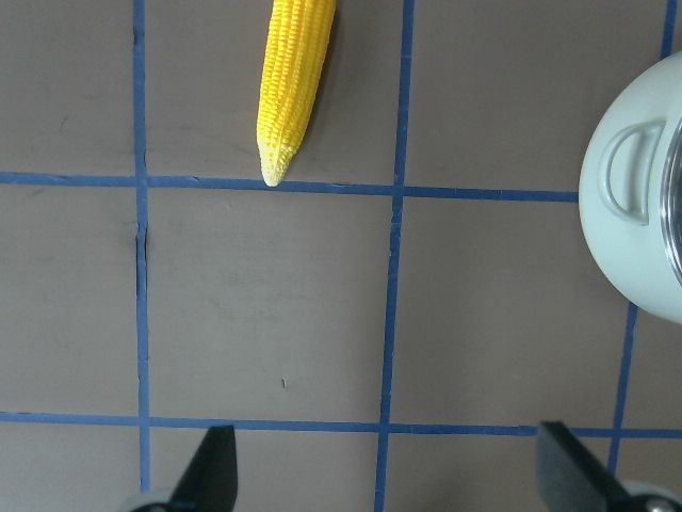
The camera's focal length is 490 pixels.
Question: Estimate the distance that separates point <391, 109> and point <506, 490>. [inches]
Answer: Around 15.9 in, point to point.

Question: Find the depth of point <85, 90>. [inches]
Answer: Maybe 17.5 in.

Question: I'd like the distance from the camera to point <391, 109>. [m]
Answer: It's about 0.454 m away.

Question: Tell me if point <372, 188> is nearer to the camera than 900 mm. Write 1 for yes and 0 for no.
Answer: 1

